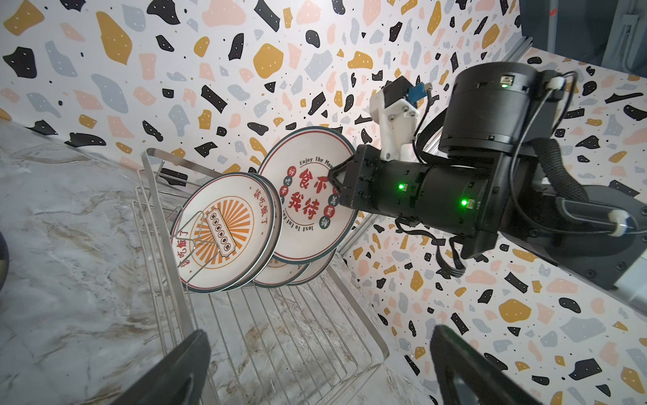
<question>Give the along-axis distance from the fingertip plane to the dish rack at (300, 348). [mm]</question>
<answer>207</answer>
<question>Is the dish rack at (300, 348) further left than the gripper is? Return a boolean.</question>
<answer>True</answer>
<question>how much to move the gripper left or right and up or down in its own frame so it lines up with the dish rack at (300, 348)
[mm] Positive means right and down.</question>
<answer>-32, 302</answer>
